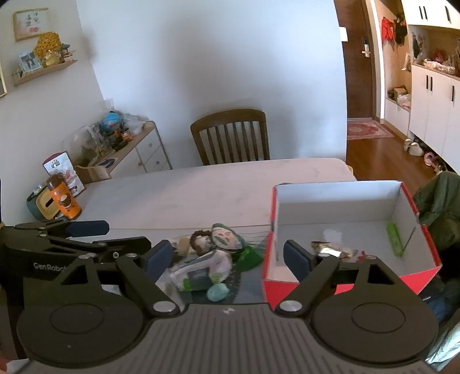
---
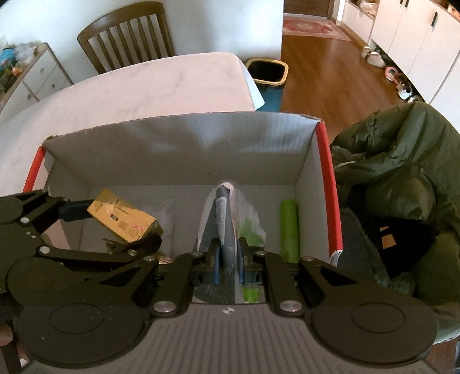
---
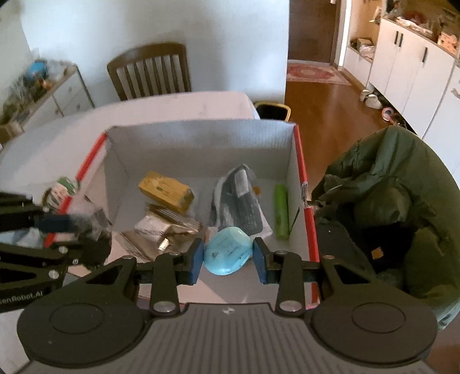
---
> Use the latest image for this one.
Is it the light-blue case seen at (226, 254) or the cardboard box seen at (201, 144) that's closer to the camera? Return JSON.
{"value": "light-blue case"}
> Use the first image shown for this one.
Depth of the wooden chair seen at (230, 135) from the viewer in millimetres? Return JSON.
{"value_mm": 1195}
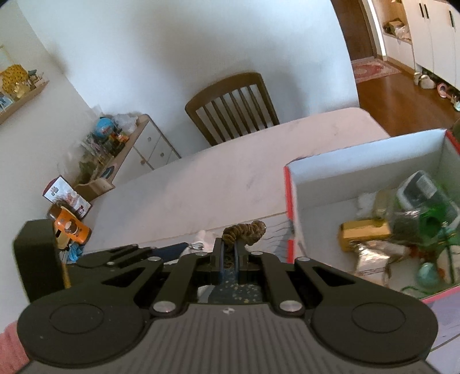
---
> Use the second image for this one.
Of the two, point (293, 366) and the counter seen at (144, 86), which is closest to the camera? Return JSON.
{"value": "point (293, 366)"}
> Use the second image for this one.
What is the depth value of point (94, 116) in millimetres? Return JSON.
{"value_mm": 299}
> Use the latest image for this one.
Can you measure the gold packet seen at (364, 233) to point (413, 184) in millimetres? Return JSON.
{"value_mm": 104}
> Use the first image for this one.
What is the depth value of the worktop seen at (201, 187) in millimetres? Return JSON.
{"value_mm": 643}
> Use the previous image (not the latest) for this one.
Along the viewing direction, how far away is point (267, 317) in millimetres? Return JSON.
{"value_mm": 53}
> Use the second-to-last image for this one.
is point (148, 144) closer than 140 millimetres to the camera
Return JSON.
{"value": false}
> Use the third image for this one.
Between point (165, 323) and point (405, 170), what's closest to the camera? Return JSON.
{"value": "point (165, 323)"}
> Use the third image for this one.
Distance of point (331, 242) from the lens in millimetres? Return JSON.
{"value_mm": 444}
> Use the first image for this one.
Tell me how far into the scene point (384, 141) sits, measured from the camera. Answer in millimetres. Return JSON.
{"value_mm": 1839}
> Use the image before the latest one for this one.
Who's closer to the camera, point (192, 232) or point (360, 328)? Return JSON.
{"value": "point (360, 328)"}
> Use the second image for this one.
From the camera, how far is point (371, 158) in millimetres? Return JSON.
{"value_mm": 372}
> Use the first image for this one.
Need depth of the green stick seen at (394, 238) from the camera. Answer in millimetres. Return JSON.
{"value_mm": 342}
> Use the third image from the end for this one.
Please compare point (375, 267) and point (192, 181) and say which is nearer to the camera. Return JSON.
{"value": "point (192, 181)"}
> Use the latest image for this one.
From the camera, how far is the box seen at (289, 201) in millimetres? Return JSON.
{"value_mm": 250}
